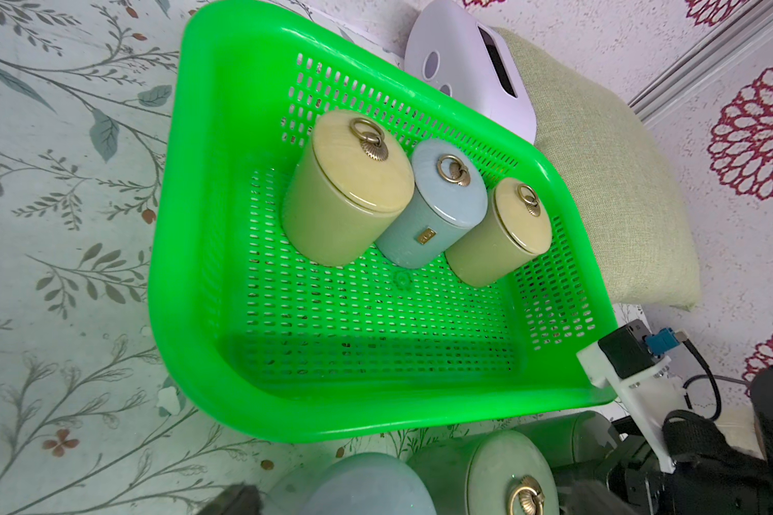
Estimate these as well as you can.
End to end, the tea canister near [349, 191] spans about 108 millimetres.
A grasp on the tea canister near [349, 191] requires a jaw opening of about 75 millimetres.
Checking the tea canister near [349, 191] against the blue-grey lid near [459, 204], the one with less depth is the tea canister.
